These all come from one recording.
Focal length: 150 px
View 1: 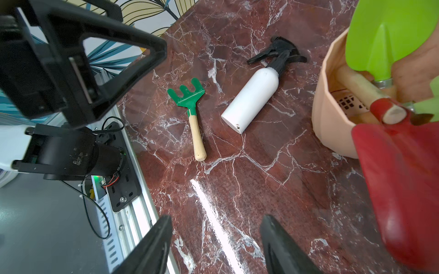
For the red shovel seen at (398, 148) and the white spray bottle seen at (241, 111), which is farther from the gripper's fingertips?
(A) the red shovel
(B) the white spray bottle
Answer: (B)
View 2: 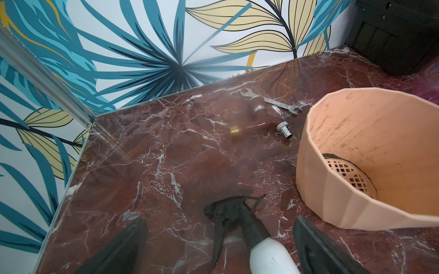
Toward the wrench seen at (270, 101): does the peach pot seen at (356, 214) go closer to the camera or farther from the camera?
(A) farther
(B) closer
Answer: (A)
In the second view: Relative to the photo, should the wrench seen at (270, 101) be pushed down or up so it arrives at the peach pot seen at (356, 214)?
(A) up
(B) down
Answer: (B)
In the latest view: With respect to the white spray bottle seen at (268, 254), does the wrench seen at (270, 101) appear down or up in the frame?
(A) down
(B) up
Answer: (B)
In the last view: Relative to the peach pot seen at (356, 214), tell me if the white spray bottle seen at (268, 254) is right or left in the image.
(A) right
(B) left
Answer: (B)
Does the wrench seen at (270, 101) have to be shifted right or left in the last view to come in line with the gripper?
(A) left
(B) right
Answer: (A)
